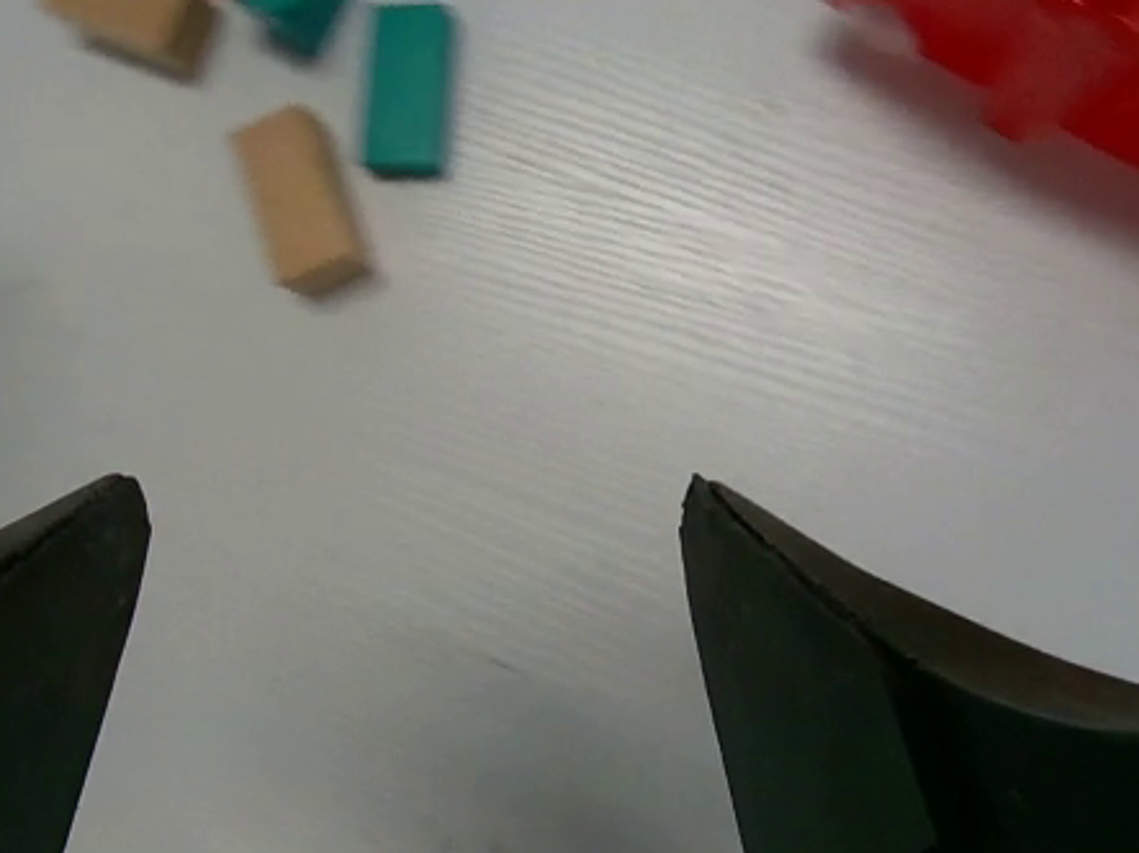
How far off is the teal block seen at (412, 55) from whoever took this picture? A rough figure will do.
roughly 30 cm

Does the tan block seen at (286, 150) stretch wider than 6 cm?
no

Please estimate the real-world length of the teal block seen at (412, 55), taking its longest visible dimension. A rough figure will do.
roughly 5 cm

